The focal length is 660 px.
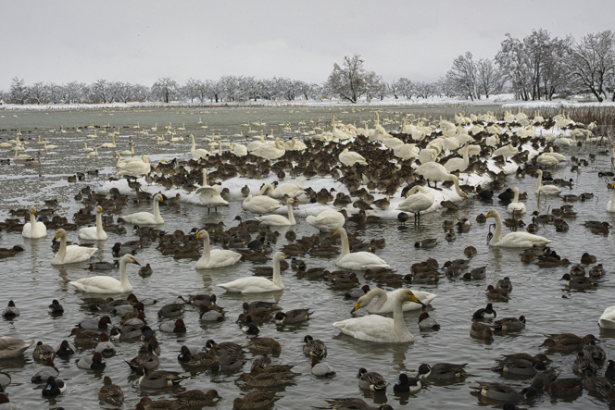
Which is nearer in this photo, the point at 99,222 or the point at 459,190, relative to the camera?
the point at 99,222

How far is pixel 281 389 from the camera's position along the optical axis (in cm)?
811

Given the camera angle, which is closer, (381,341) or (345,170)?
(381,341)

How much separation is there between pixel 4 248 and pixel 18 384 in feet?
24.0

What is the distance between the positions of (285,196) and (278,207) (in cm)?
97

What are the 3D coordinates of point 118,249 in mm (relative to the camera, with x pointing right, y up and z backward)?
(-4238, -992, -14734)

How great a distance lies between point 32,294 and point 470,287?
7951mm

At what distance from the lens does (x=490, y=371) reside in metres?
8.36

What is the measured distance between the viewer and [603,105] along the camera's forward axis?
7230 cm

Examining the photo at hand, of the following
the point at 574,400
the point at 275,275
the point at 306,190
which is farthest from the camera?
the point at 306,190

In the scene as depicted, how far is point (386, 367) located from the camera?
28.3ft

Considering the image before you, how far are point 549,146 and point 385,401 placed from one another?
25.3 metres

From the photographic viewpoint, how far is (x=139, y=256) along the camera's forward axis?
47.8 ft

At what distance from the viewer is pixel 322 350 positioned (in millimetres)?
8846

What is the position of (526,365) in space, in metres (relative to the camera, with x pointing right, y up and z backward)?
(2.69, -1.97, -8.11)

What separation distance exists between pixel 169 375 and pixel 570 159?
85.0 feet

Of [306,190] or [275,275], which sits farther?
[306,190]

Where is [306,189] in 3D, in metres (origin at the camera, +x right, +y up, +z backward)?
(-0.04, 0.49, -20.24)

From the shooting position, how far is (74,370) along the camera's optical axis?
872 cm

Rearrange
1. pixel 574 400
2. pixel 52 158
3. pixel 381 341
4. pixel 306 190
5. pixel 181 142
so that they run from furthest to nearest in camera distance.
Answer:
1. pixel 181 142
2. pixel 52 158
3. pixel 306 190
4. pixel 381 341
5. pixel 574 400

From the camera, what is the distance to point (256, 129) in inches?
2126

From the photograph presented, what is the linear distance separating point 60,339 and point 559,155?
79.9 feet

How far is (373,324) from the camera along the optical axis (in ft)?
30.9
